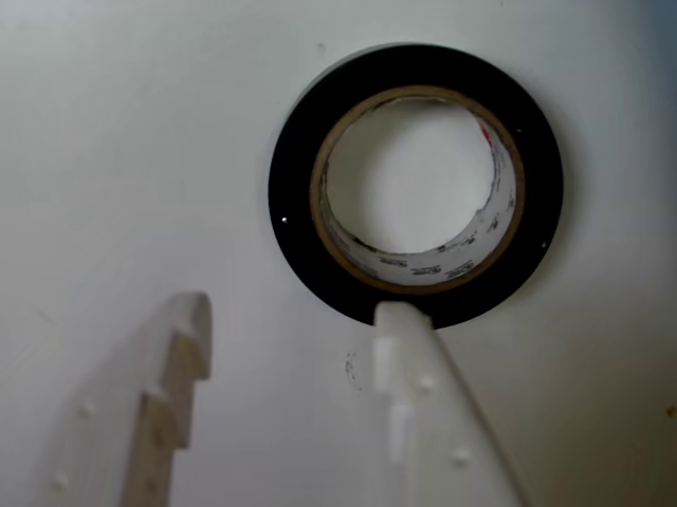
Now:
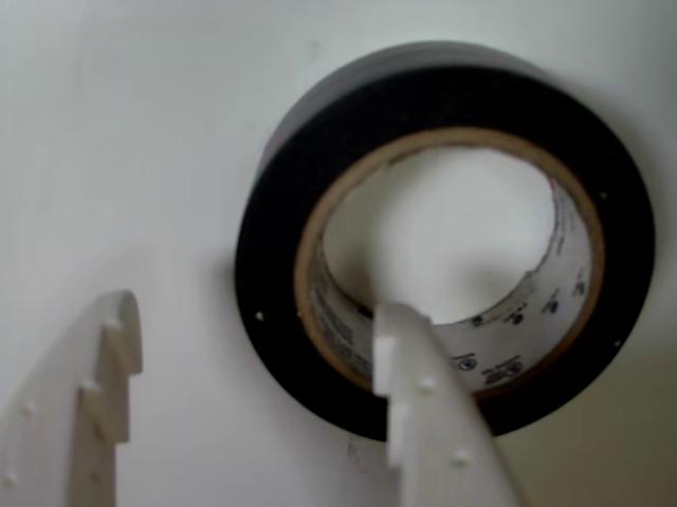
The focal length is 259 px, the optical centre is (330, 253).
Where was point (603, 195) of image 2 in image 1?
moved
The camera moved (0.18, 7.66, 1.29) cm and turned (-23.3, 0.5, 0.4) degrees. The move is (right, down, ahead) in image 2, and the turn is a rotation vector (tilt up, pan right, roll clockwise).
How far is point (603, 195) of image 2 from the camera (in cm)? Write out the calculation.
Same point in image 1: it moved, so can't triangulate
Estimated depth ≈ 8.8 cm
